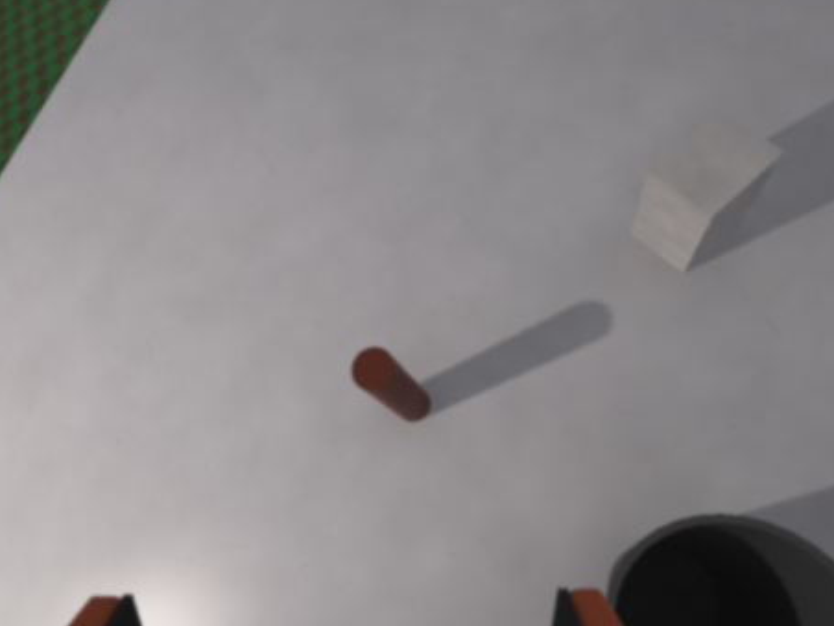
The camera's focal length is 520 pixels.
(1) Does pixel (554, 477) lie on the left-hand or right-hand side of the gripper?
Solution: right
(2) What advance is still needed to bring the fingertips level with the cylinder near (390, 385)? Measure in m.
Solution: 0.155
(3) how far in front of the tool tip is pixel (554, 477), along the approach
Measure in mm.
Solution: 169
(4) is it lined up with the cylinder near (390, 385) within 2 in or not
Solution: Yes.
